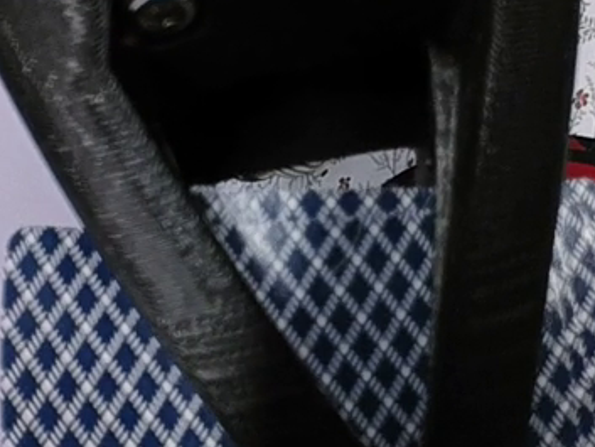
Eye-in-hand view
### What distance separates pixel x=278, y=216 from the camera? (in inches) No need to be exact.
2 inches.

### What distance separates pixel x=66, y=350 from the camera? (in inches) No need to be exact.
2 inches.

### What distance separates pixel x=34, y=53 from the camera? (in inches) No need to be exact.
2 inches.

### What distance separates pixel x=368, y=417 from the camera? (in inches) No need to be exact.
2 inches.

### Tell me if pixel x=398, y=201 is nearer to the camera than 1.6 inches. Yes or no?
No.

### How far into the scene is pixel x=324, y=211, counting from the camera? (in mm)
60 millimetres.

